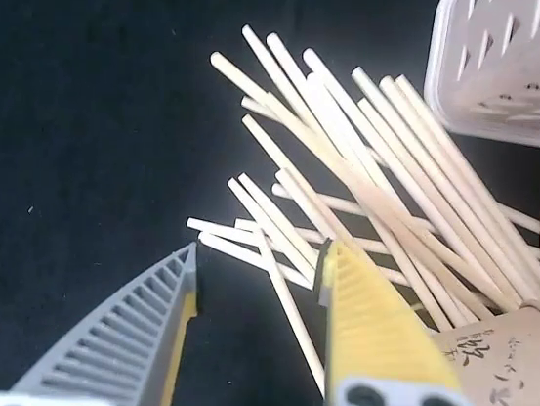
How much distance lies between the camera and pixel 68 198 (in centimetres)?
20.1

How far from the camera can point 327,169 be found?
0.210 m

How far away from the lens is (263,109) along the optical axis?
20.7cm

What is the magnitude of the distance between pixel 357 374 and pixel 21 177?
178mm

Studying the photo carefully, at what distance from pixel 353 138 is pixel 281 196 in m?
0.042

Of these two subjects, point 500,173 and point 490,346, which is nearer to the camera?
point 490,346

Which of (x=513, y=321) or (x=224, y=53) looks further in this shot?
(x=224, y=53)

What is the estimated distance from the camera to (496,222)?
0.207 meters

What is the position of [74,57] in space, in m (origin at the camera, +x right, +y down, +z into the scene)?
(-0.091, -0.067, 0.201)

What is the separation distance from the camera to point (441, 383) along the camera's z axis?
0.276 feet

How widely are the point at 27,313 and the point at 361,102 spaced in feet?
0.598

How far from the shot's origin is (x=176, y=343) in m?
0.107

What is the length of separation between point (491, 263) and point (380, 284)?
110mm

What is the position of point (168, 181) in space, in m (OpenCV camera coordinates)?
(-0.047, -0.010, 0.205)

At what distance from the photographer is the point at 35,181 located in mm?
199

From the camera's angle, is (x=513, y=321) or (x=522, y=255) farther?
(x=522, y=255)

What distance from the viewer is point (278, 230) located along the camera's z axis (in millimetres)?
206
